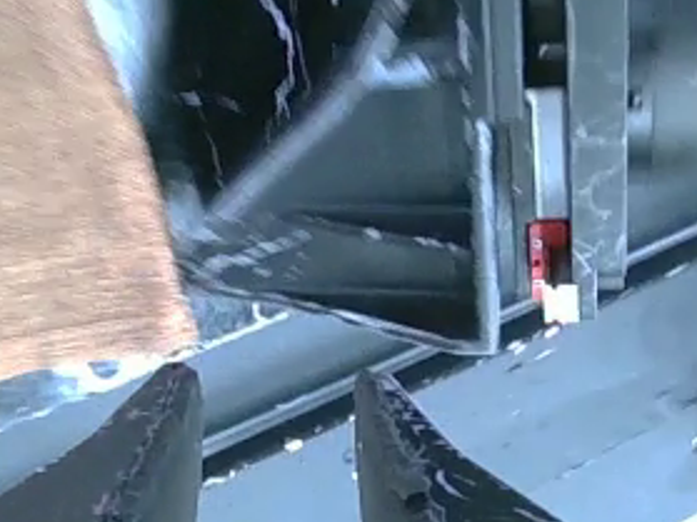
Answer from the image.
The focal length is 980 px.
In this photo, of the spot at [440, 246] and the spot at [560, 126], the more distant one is the spot at [440, 246].
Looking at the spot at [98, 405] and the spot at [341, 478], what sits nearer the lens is the spot at [98, 405].
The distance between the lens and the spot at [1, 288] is 0.25 meters.
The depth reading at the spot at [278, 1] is 0.26 meters.
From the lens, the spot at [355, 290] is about 0.24 meters away.
